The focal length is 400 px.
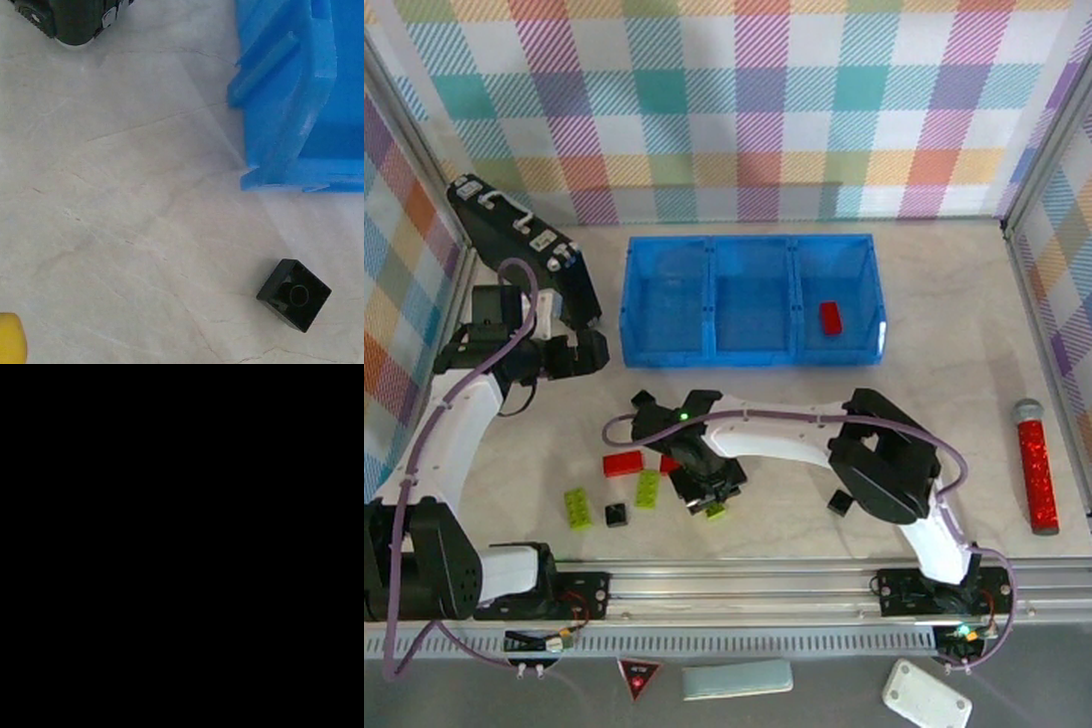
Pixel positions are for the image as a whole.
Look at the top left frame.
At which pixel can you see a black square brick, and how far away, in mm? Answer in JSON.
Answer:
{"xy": [294, 294], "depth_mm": 232}

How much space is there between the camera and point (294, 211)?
264 millimetres

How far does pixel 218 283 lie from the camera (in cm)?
24.6

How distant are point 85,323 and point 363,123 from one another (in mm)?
233

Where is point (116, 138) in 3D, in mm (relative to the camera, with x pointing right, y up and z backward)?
(-39, 27, -247)

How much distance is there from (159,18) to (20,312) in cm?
19.8

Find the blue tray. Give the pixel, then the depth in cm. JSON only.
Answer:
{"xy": [305, 75], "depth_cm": 15.9}

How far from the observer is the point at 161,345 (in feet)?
0.763

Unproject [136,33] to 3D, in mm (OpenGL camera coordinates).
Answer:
(-29, 96, -260)

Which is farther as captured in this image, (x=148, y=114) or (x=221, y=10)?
(x=221, y=10)

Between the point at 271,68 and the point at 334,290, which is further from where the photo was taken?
the point at 334,290

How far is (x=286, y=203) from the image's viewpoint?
26.4cm

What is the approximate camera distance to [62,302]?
225 millimetres

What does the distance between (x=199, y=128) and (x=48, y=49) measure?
0.338 feet

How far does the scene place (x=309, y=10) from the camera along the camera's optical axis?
0.514 feet

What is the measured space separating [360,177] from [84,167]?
0.162 m

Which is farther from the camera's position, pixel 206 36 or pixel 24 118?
pixel 206 36

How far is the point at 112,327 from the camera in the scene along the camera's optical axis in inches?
9.00

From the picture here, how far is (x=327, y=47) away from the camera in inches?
6.12
